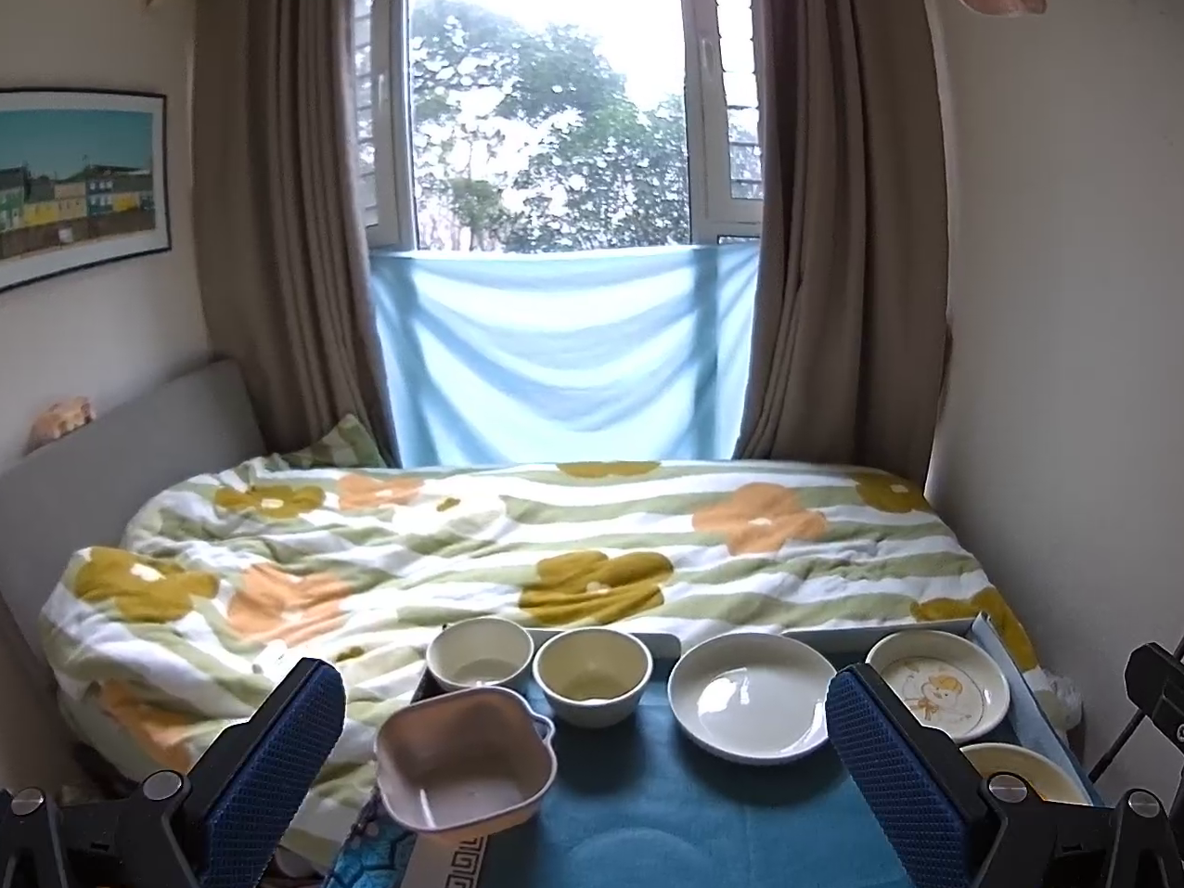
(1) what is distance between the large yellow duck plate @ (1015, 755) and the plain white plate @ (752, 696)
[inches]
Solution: The segment joining the large yellow duck plate @ (1015, 755) and the plain white plate @ (752, 696) has a length of 11.3 inches.
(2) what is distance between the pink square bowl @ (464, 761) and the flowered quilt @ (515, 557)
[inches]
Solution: The segment joining the pink square bowl @ (464, 761) and the flowered quilt @ (515, 557) has a length of 26.7 inches.
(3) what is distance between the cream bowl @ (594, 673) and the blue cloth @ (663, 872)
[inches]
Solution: The segment joining the cream bowl @ (594, 673) and the blue cloth @ (663, 872) has a length of 9.4 inches.
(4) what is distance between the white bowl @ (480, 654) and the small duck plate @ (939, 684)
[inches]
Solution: The segment joining the white bowl @ (480, 654) and the small duck plate @ (939, 684) has a length of 20.5 inches.
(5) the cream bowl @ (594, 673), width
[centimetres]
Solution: Width-wise, the cream bowl @ (594, 673) comes in at 11.2 centimetres.
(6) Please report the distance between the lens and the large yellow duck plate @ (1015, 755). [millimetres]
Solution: The large yellow duck plate @ (1015, 755) sits 385 millimetres from the camera.
